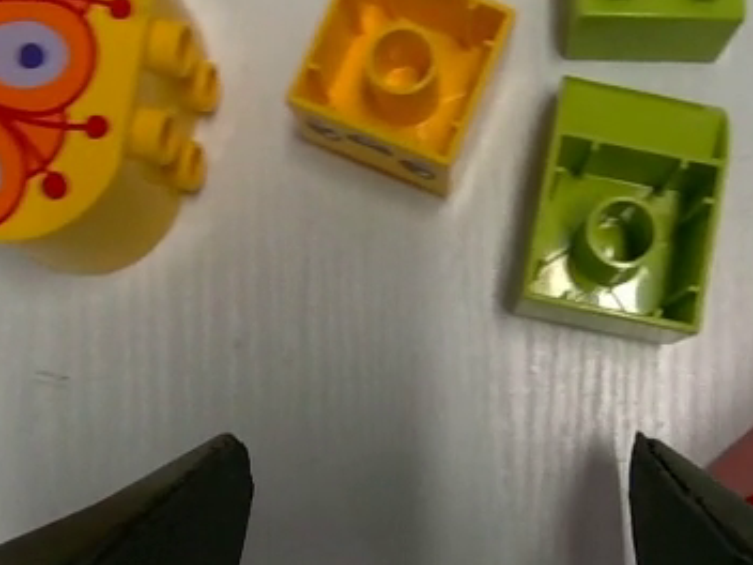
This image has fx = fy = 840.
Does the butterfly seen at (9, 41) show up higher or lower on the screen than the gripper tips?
The butterfly seen at (9, 41) is higher in the photo.
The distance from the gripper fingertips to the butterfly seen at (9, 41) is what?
I estimate 100 millimeters.
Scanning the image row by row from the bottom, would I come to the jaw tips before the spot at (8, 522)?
No.
